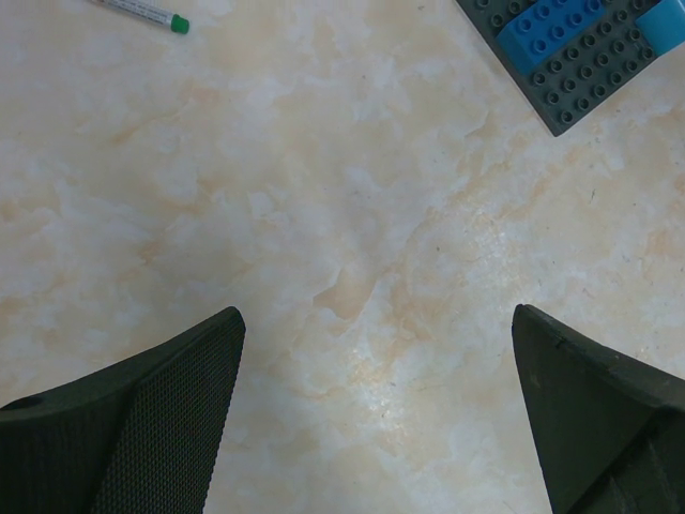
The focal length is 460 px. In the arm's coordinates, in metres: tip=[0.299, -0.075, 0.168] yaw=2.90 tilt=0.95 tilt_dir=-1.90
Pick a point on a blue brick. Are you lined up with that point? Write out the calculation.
Blue brick: at (554, 32)
Going straight down, the gripper lands at: (346, 304)
Offset right in the picture ≈ 0.131 m
Offset up in the picture ≈ 0.176 m
Picture right, in the arm's axes = (cos(yaw), sin(yaw)) = (cos(2.90), sin(2.90)) = (-0.971, 0.239)
Picture up, in the arm's axes = (-sin(yaw), cos(yaw)) = (-0.239, -0.971)
Move = offset right × picture right + offset up × picture up = 0.131 × (-0.971, 0.239) + 0.176 × (-0.239, -0.971) = (-0.169, -0.140) m
Goal = tip + move = (0.299, -0.075) + (-0.169, -0.140) = (0.130, -0.215) m
Length of the move = √((-0.169)² + (-0.140)²) = 0.219 m
Lined up (within 0.02 m)? 0.219 ≥ 0.02, so no
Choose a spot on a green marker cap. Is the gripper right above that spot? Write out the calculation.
Green marker cap: at (179, 24)
Going straight down, the gripper lands at: (346, 304)
Offset right in the picture ≈ -0.106 m
Offset up in the picture ≈ 0.172 m
Picture right, in the arm's axes = (cos(yaw), sin(yaw)) = (cos(2.90), sin(2.90)) = (-0.971, 0.239)
Picture up, in the arm's axes = (-sin(yaw), cos(yaw)) = (-0.239, -0.971)
Move = offset right × picture right + offset up × picture up = -0.106 × (-0.971, 0.239) + 0.172 × (-0.239, -0.971) = (0.062, -0.192) m
Goal = tip + move = (0.299, -0.075) + (0.062, -0.192) = (0.361, -0.267) m
Length of the move = √(0.062² + (-0.192)²) = 0.202 m
Lined up (within 0.02 m)? 0.202 ≥ 0.02, so no
